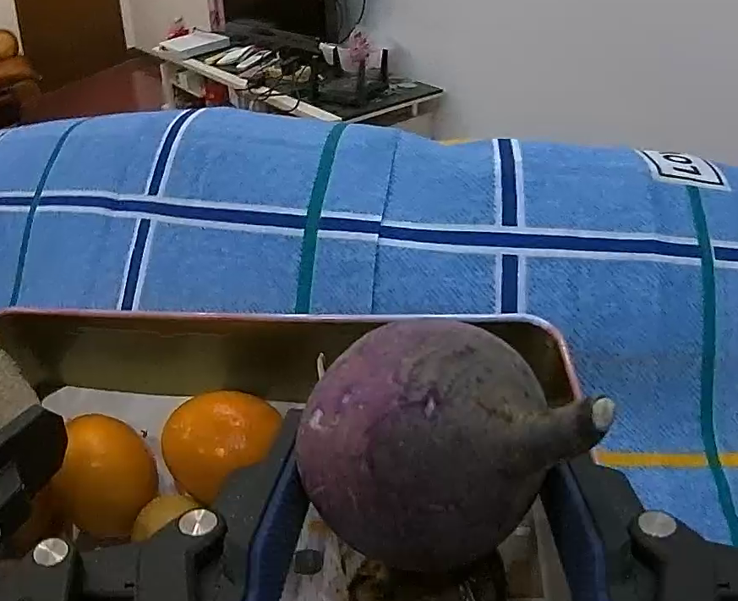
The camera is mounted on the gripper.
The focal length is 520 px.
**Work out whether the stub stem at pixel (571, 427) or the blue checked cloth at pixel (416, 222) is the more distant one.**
The blue checked cloth

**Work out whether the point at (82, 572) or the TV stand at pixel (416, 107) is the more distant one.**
The TV stand at pixel (416, 107)

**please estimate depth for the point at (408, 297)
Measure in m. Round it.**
0.18 m

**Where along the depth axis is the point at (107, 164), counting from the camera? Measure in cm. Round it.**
22 cm

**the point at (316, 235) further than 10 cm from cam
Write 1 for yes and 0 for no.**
1

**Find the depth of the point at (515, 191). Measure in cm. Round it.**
19 cm

